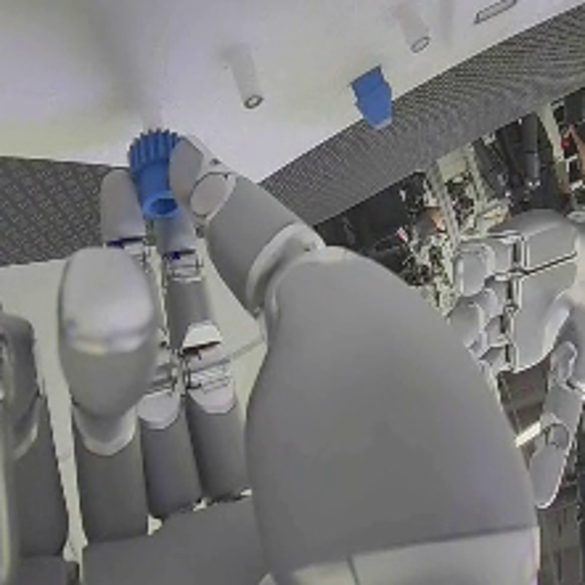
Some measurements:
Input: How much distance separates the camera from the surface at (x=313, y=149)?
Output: 0.281 m.
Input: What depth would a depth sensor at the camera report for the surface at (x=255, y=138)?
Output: 0.211 m.
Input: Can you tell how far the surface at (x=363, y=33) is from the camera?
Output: 0.146 m.
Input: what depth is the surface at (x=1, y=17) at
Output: 0.058 m.
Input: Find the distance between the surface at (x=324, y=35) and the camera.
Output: 0.137 m.
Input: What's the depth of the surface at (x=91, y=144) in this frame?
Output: 0.132 m.
